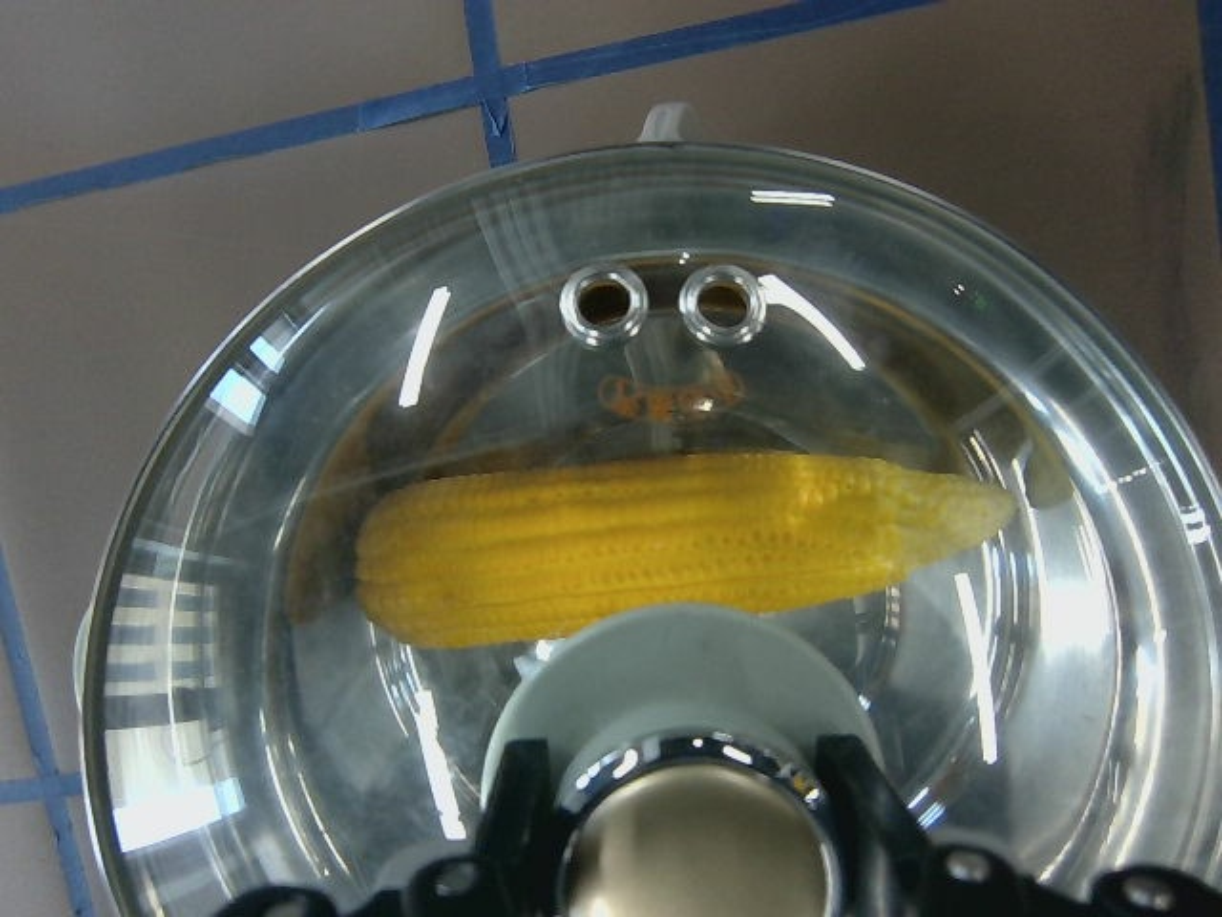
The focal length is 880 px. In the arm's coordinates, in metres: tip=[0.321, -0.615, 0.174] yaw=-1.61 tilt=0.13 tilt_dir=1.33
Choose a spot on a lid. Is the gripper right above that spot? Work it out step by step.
Lid: pixel (634, 306)
Where the gripper would land: (682, 784)
Offset right in the image ≈ -0.014 m
Offset up in the image ≈ 0.091 m
Image right, in the arm's axes = (cos(yaw), sin(yaw)) = (cos(-1.61), sin(-1.61)) = (-0.039, -0.999)
Image up, in the arm's axes = (-sin(yaw), cos(yaw)) = (0.999, -0.039)
Move = offset right · image right + offset up · image up = -0.014 · (-0.039, -0.999) + 0.091 · (0.999, -0.039) = (0.091, 0.010) m
Goal = tip + move = (0.321, -0.615) + (0.091, 0.010) = (0.412, -0.605) m
Distance to move = √(0.091² + 0.010²) = 0.092 m
Lined up (within 0.02 m)? 0.092 ≥ 0.02, so no
